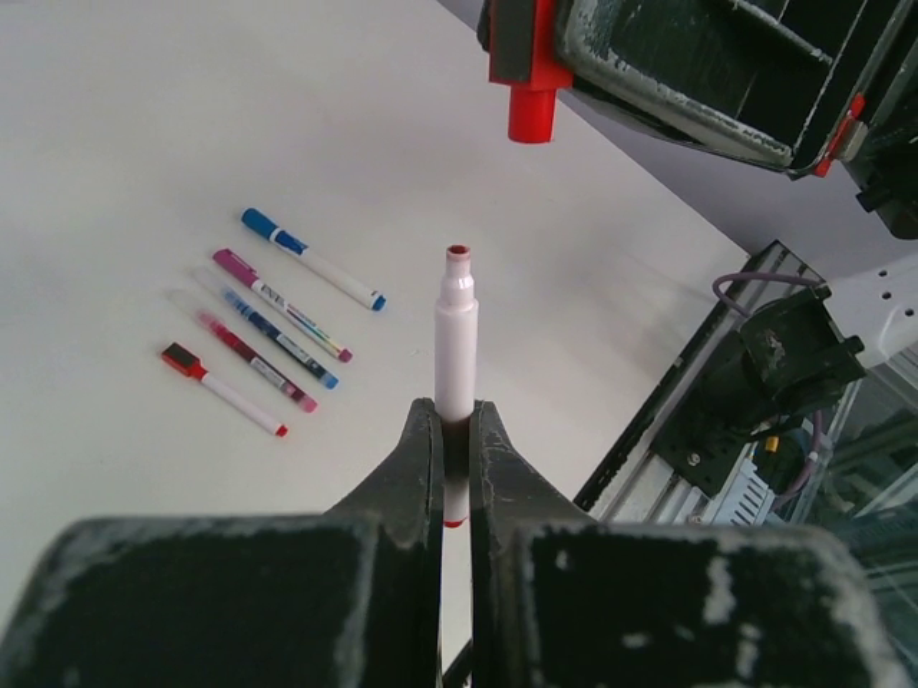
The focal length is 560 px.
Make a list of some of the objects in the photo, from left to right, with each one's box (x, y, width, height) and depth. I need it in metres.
- pink pen: [169, 291, 148, 122]; 0.429 m
- blue pen: [192, 267, 147, 123]; 0.444 m
- pink pen: [212, 248, 141, 115]; 0.451 m
- blue pen: [241, 208, 145, 103]; 0.477 m

